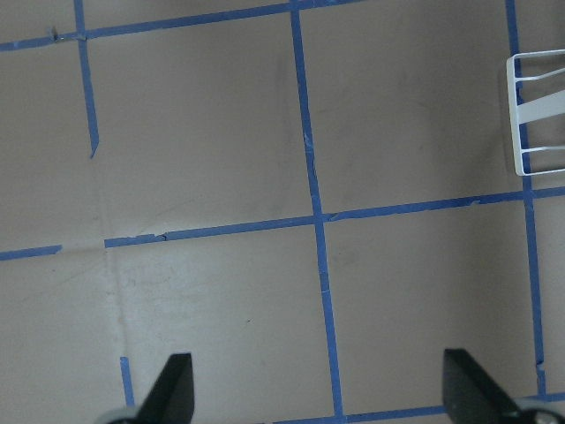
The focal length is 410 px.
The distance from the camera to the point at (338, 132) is eighteen inches.
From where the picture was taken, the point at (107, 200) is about nineteen inches away.
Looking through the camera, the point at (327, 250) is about nineteen inches away.
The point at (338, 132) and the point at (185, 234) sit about eight inches from each other.
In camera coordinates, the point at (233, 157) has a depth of eighteen inches.
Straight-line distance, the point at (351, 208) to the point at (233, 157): six inches.
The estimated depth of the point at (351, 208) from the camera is eighteen inches.
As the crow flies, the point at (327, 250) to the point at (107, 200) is ten inches.
